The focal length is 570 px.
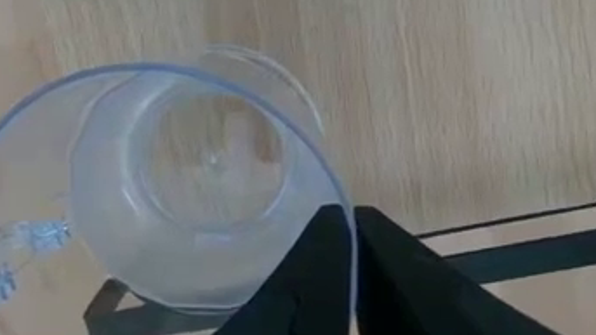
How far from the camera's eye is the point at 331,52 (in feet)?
0.573

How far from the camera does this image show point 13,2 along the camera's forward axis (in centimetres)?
30.7

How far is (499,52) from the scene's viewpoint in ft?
0.579

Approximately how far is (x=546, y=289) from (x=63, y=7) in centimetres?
32.4

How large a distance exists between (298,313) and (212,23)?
123 millimetres

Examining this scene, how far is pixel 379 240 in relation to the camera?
0.093 m

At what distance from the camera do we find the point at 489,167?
0.186 meters

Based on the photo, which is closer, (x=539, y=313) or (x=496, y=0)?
(x=496, y=0)

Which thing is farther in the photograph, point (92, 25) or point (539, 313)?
point (539, 313)

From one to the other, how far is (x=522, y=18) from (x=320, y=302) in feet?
0.453

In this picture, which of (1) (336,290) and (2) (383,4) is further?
(2) (383,4)

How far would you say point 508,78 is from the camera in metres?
0.179

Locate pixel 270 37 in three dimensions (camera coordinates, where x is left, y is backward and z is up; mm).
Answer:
(9, -173, 40)

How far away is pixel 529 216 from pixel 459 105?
0.045 metres

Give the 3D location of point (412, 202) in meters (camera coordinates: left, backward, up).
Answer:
(-0.038, -0.188, -0.011)

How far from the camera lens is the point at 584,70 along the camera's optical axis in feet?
0.588

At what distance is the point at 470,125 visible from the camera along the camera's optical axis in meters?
0.182

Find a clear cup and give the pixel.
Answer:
(183, 197)
